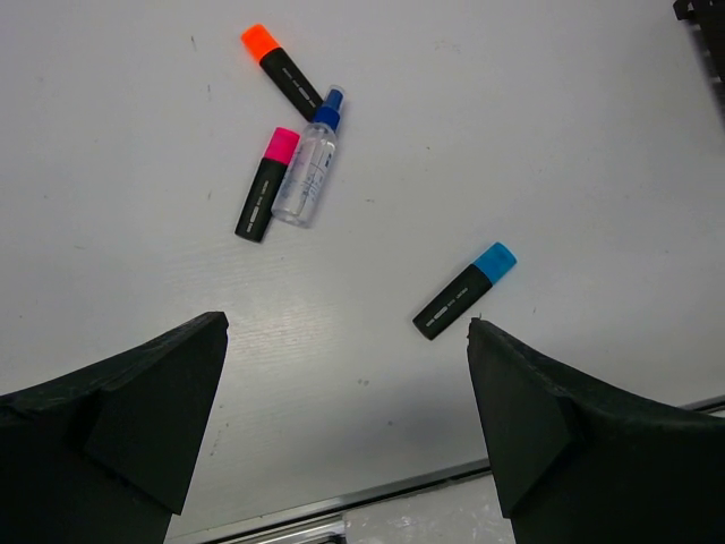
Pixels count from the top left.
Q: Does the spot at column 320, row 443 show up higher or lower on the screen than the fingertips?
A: Lower
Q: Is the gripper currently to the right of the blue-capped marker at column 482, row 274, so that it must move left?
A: Nope
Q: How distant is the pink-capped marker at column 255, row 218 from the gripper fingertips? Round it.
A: 25 cm
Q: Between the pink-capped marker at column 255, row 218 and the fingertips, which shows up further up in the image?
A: The pink-capped marker at column 255, row 218
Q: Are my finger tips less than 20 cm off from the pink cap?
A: Nope
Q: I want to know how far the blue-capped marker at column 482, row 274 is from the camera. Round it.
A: 38 cm
